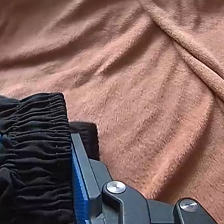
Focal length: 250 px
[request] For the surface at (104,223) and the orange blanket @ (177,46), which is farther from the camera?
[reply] The orange blanket @ (177,46).
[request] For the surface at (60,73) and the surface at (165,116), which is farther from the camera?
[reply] The surface at (60,73).
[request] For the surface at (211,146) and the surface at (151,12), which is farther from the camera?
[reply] The surface at (151,12).
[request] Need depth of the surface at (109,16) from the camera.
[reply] Approx. 226 millimetres.
